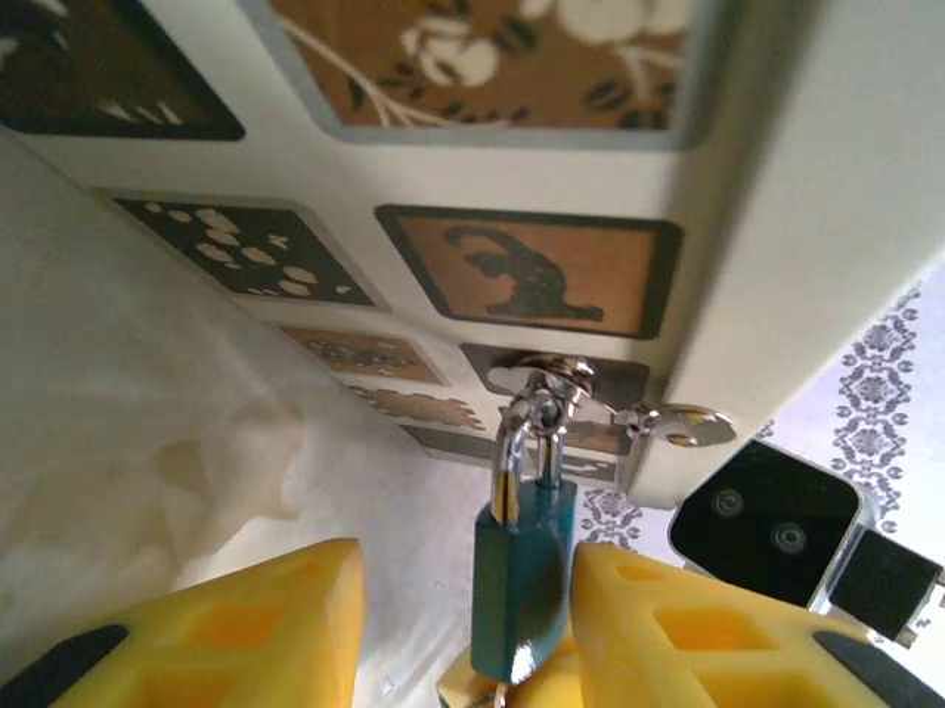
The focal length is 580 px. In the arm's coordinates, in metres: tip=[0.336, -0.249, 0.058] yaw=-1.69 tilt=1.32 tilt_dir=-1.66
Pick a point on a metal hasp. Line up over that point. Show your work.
Metal hasp: pixel (679, 425)
Where the gripper would land: (237, 524)
Offset right in the picture ≈ 0.015 m
Offset up in the picture ≈ 0.024 m
Picture right, in the arm's axes = (cos(yaw), sin(yaw)) = (cos(-1.69), sin(-1.69)) = (-0.119, -0.993)
Picture up, in the arm's axes = (-sin(yaw), cos(yaw)) = (0.993, -0.119)
Move = offset right · picture right + offset up · picture up = 0.015 · (-0.119, -0.993) + 0.024 · (0.993, -0.119) = (0.022, -0.018) m
New position = tip + move = (0.336, -0.249) + (0.022, -0.018) = (0.358, -0.267) m
Length of the move = √(0.022² + (-0.018)²) = 0.028 m
Already lined up (within 0.02 m)? 0.028 ≥ 0.02, so no
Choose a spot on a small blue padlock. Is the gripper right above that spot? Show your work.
Small blue padlock: pixel (524, 568)
Where the gripper would land: (237, 524)
Offset right in the picture ≈ -0.004 m
Offset up in the picture ≈ 0.007 m (measured in the arm's xy plane; from this camera angle, the point appears below the landing spot)
Picture right, in the arm's axes = (cos(yaw), sin(yaw)) = (cos(-1.69), sin(-1.69)) = (-0.119, -0.993)
Picture up, in the arm's axes = (-sin(yaw), cos(yaw)) = (0.993, -0.119)
Move = offset right · picture right + offset up · picture up = -0.004 · (-0.119, -0.993) + 0.007 · (0.993, -0.119) = (0.007, 0.003) m
New position = tip + move = (0.336, -0.249) + (0.007, 0.003) = (0.343, -0.246) m
Length of the move = √(0.007² + 0.003²) = 0.008 m
Lined up (within 0.02 m)? 0.008 < 0.02, so yes
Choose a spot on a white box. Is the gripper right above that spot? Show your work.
White box: pixel (798, 221)
Where the gripper would land: (237, 524)
Offset right in the picture ≈ -0.022 m (measured in the arm's xy plane; from this camera angle, the point appears right of the landing spot)
Offset up in the picture ≈ 0.062 m
Picture right, in the arm's axes = (cos(yaw), sin(yaw)) = (cos(-1.69), sin(-1.69)) = (-0.119, -0.993)
Picture up, in the arm's axes = (-sin(yaw), cos(yaw)) = (0.993, -0.119)
Move = offset right · picture right + offset up · picture up = -0.022 · (-0.119, -0.993) + 0.062 · (0.993, -0.119) = (0.064, 0.014) m
New position = tip + move = (0.336, -0.249) + (0.064, 0.014) = (0.400, -0.235) m
Length of the move = √(0.064² + 0.014²) = 0.066 m
Lined up (within 0.02 m)? 0.066 ≥ 0.02, so no
